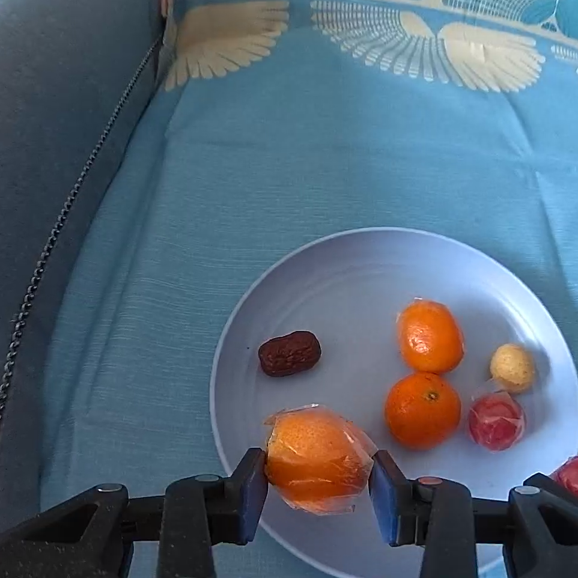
<question>Move the small beige round fruit at [512, 363], not the camera: which way, horizontally, gets it centred in the image?</question>
<answer>Left.</answer>
<question>Fingers open to 0.009 m. Is the wrinkled dark red date at [295, 352] too wide for them?</question>
<answer>Yes.</answer>
<question>Which way, left or right, should the small beige round fruit at [512, 363] be dragged across the image to reach the blue patterned cloth at [298, 119]?</question>
<answer>Left.</answer>
<question>To reach the small beige round fruit at [512, 363], does the pale round plate at [345, 287] need to go left or right, judging by the image?</question>
<answer>Right.</answer>
<question>Compared with the wrinkled dark red date at [295, 352], is the small beige round fruit at [512, 363] further right or left in the photo?</question>
<answer>Right.</answer>
<question>Camera-relative depth: does the small beige round fruit at [512, 363] move closer or farther to get to the blue patterned cloth at [298, 119]?</question>
<answer>Farther.</answer>
<question>From what you can see on screen, is the blue patterned cloth at [298, 119] up or down from the wrinkled dark red date at [295, 352]?</question>
<answer>Up.</answer>
